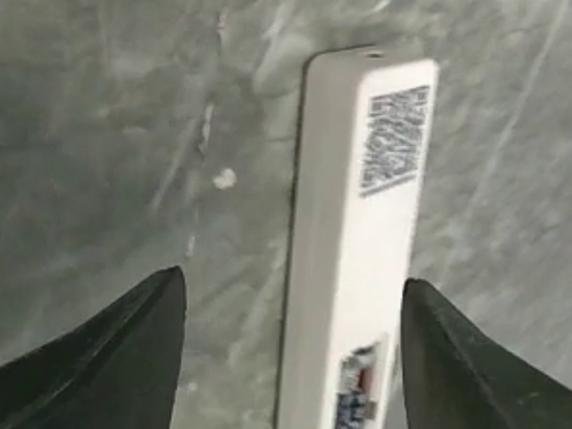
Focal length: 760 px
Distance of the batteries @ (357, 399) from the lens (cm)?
Approx. 24.3 cm.

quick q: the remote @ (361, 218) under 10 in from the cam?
Yes.

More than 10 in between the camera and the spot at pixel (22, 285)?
No.

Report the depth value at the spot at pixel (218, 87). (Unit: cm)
Approx. 17.9 cm.

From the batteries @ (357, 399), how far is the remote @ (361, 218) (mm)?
Approx. 70 mm.

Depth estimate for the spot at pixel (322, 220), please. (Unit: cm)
Approx. 20.7 cm.

